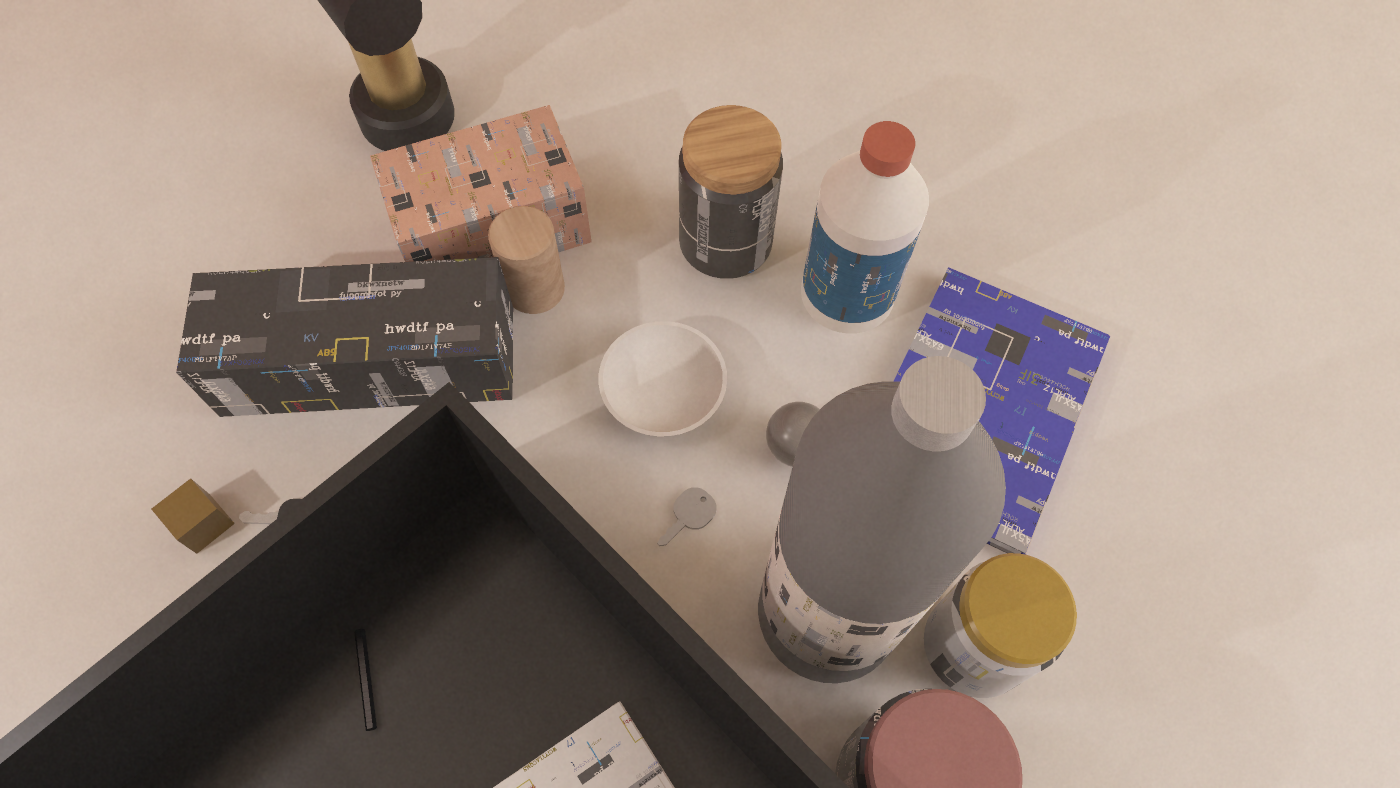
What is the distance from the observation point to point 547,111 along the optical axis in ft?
2.363

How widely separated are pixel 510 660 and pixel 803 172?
0.416 metres

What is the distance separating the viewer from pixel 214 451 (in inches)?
26.67

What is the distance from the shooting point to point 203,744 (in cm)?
59.5

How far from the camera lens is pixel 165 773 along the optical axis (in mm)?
588

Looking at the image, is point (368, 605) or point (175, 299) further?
point (175, 299)

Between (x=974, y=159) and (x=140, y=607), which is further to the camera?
(x=974, y=159)

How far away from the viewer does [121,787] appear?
23.00 inches

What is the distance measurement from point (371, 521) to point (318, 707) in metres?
0.118

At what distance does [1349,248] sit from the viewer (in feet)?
2.495

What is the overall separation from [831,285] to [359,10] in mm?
352

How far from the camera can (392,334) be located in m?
0.641

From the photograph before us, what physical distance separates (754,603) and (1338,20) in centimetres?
70.5

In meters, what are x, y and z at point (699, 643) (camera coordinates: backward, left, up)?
(-0.508, 0.000, -0.124)

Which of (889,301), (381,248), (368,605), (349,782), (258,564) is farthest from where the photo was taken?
(381,248)

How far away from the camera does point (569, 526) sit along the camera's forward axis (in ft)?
1.750

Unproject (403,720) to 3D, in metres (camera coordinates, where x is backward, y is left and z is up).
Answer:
(-0.603, 0.174, -0.192)
